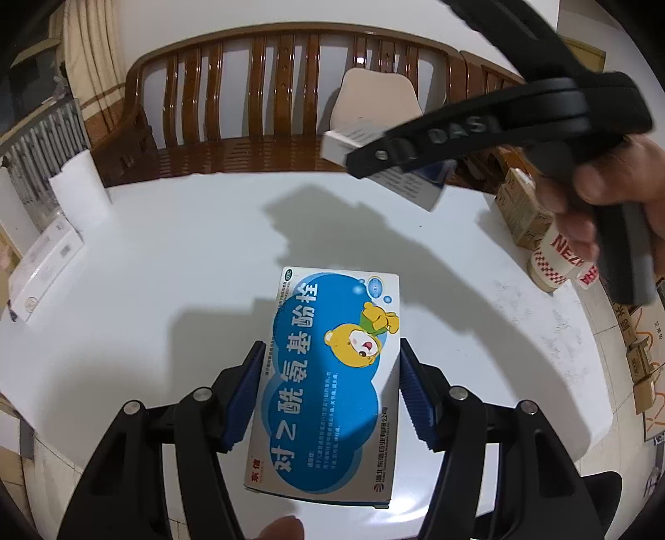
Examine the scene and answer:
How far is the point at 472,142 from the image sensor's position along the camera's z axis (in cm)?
7.1

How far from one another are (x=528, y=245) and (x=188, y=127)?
139.5 centimetres

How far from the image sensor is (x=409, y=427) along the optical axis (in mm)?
180

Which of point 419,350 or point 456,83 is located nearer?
point 419,350

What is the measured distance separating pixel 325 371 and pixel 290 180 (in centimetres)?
35.3

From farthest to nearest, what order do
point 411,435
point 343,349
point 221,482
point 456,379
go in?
point 456,379
point 411,435
point 343,349
point 221,482

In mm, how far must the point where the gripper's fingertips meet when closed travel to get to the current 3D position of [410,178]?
110

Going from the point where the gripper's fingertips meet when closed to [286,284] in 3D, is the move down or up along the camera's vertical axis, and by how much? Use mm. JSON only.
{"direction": "up", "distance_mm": 32}

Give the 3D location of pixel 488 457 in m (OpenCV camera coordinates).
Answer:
(0.145, 0.163, 0.156)

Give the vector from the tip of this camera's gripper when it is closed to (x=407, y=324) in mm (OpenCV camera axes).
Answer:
(76, 9, 110)

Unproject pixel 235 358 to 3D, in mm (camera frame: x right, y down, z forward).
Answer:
(-85, 70, 209)

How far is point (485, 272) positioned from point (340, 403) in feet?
0.934

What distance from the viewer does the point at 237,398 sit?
3.01 inches

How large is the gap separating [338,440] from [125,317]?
0.272 meters

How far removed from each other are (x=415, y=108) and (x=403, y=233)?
89.8 cm

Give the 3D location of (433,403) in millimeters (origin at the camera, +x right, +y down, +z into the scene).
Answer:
(34, 41, 72)

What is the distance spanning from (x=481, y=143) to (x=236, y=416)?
0.417ft

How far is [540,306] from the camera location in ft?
0.845

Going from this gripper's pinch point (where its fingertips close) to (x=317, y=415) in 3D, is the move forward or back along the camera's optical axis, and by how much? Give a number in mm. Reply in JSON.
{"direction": "back", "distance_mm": 42}

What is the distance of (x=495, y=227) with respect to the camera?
0.349 metres

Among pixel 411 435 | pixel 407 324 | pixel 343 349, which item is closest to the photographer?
pixel 343 349

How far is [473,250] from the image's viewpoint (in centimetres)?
31.1

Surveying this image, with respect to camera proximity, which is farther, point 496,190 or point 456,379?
point 496,190

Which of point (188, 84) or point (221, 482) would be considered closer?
point (221, 482)

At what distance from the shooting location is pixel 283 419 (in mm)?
88

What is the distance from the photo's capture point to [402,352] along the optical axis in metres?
0.103

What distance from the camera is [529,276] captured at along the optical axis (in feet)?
0.948
